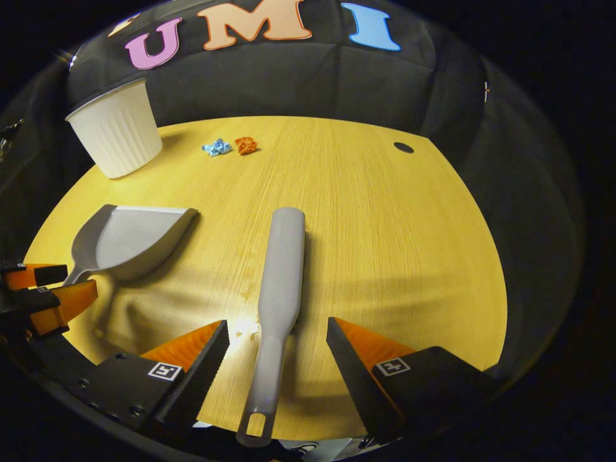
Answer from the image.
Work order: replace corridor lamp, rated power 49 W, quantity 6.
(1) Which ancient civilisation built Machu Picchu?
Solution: The Inca
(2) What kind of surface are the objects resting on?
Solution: A light wood-grain tabletop
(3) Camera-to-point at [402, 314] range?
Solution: Roughly 0.203 metres from the viewpoint.
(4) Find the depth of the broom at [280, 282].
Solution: Depth: 0.169 metres.
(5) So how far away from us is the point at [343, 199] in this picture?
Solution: Approximately 0.313 metres.
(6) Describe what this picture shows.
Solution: A wide-angle view shows a table with a dustpan, a long grey brush, a white container and two small crumpled pieces, with orange-and-black gripper fingers at the near edge and colourful letters on a dark backdrop.
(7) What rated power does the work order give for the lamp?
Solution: 49 W
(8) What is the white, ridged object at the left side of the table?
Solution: It is a white bin or cup-shaped container.
